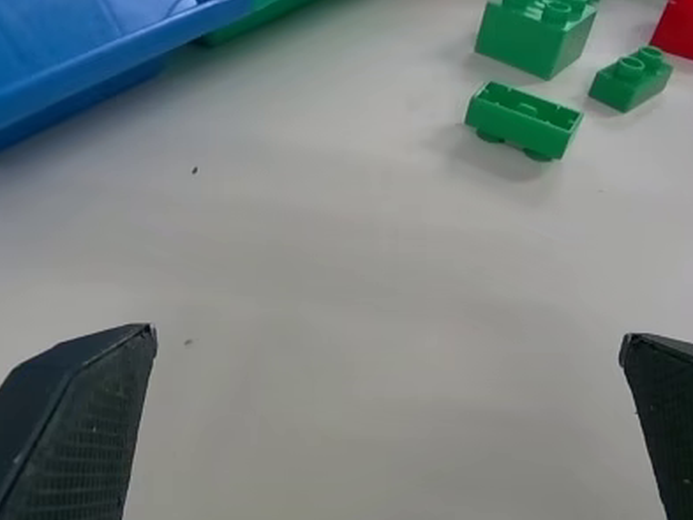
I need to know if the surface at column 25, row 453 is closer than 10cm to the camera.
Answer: yes
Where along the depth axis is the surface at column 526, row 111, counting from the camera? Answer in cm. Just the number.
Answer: 21.9
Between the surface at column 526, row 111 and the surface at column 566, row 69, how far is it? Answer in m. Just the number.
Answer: 0.071
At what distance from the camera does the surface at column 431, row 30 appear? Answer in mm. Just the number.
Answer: 286
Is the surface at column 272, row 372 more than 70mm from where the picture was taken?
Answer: yes
